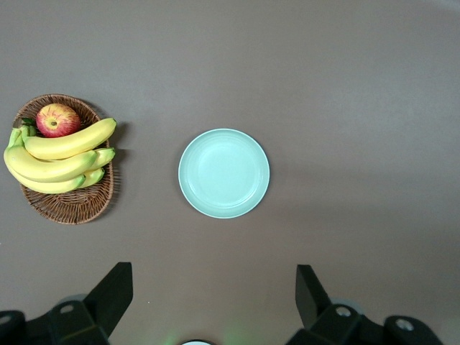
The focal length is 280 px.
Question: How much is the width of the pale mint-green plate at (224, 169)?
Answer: Side to side, the width of the pale mint-green plate at (224, 169) is about 19.8 centimeters.

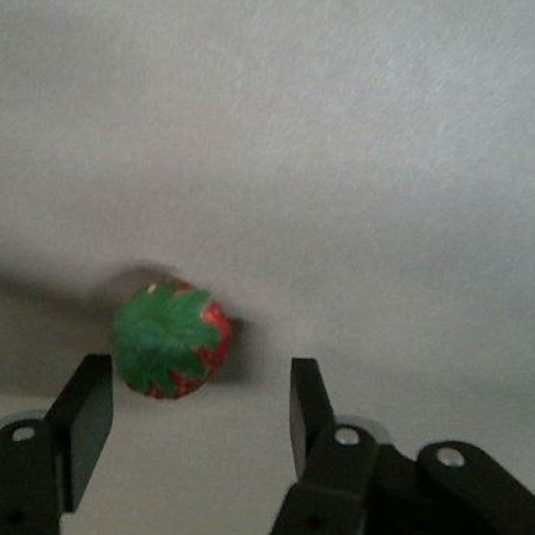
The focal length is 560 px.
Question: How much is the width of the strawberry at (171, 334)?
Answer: Side to side, the width of the strawberry at (171, 334) is about 2.9 centimeters.

